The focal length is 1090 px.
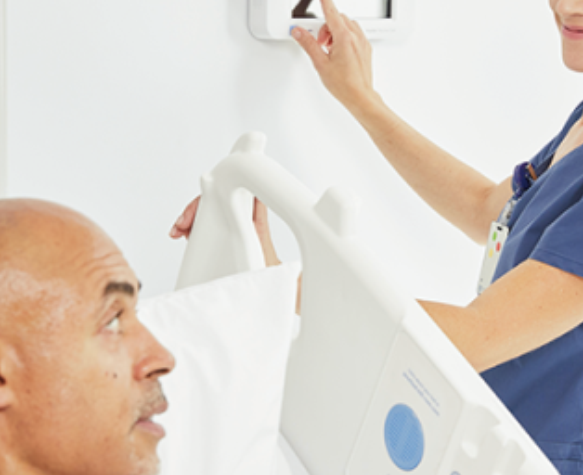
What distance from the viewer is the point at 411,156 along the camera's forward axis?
1684mm

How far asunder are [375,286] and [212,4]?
687 mm

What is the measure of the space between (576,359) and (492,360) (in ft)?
0.46

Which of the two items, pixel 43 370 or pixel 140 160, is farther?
pixel 140 160

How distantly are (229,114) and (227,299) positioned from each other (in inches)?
20.9

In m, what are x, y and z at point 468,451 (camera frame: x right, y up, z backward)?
(0.16, -0.20, -1.01)

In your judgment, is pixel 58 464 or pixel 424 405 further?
pixel 424 405

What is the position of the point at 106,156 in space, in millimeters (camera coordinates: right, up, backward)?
(-274, 120, -1607)

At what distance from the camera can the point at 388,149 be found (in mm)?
1689

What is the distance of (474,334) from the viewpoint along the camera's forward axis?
119 cm

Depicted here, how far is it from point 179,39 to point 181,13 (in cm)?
4

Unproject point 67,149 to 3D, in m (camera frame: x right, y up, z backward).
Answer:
(-0.33, 0.13, -1.58)

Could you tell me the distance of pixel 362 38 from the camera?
1.67 metres

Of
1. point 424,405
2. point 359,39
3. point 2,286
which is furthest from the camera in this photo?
point 359,39

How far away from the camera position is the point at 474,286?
6.49 feet

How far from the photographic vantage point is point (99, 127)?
62.8 inches

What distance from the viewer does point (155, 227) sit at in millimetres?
1663

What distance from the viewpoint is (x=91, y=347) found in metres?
0.92

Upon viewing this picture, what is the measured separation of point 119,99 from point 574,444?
0.80 meters

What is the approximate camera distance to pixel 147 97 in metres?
1.62

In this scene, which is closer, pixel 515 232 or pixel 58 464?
pixel 58 464

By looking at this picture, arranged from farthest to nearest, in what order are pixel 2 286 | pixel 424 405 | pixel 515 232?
pixel 515 232 > pixel 424 405 > pixel 2 286

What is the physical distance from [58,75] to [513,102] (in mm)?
827
